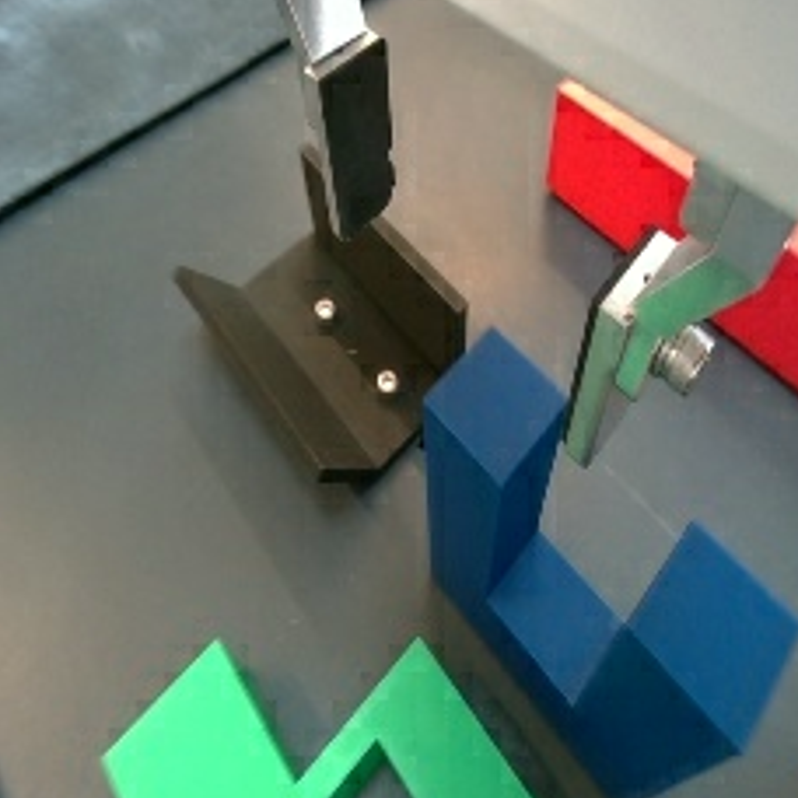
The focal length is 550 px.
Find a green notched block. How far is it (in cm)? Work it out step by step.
Pixel: (201, 778)
Edge pixels: (106, 754), (498, 754)
Size in the image = 498 - 106 = 392 px
Actual size ≈ 13.2 cm
Distance = focal length * actual size / size in the image = 550 * 13.2 / 392 = 18.5 cm
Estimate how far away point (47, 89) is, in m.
0.345
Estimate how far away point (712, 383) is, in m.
0.280
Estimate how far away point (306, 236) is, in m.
0.320
